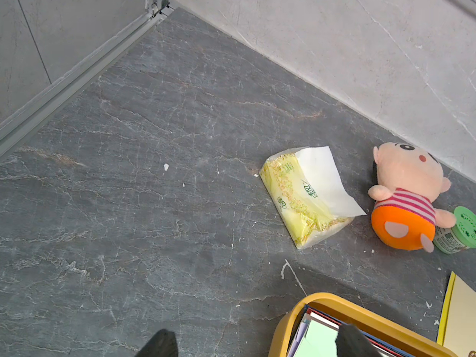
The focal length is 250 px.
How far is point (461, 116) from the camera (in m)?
0.53
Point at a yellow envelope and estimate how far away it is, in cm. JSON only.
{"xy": [472, 328], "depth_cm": 39.6}
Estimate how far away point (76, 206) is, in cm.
28.8
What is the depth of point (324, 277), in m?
0.35
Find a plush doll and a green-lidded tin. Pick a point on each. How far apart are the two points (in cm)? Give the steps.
Plush doll: pixel (412, 181), depth ≈ 39.0 cm
Green-lidded tin: pixel (465, 236), depth ≈ 41.0 cm
Difference in the image plane ≈ 12.8 cm
Depth difference = 41.0 - 39.0 = 2.0 cm
Straight-line distance = √(difference in the image plane² + depth difference²) = √(12.8² + 2.0²) = 13.0 cm
